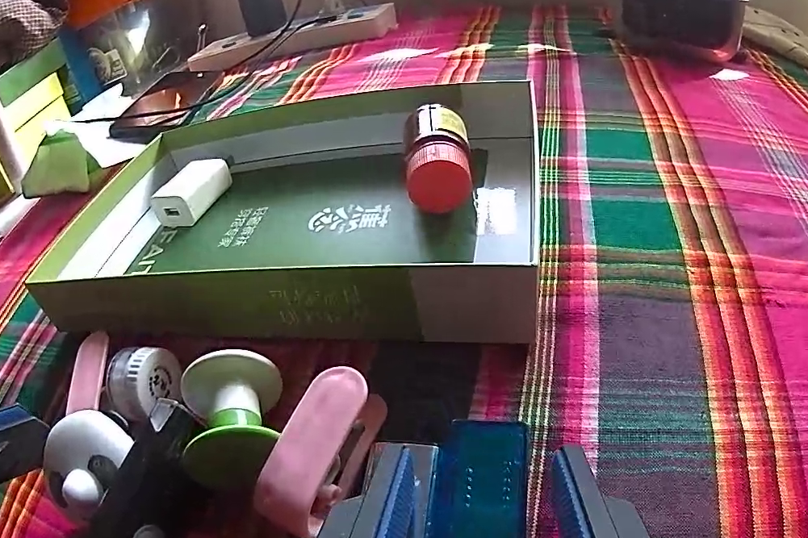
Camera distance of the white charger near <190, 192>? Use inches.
8.9in

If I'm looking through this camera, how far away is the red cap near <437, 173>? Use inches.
7.8in

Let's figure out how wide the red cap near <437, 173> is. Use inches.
1.1in

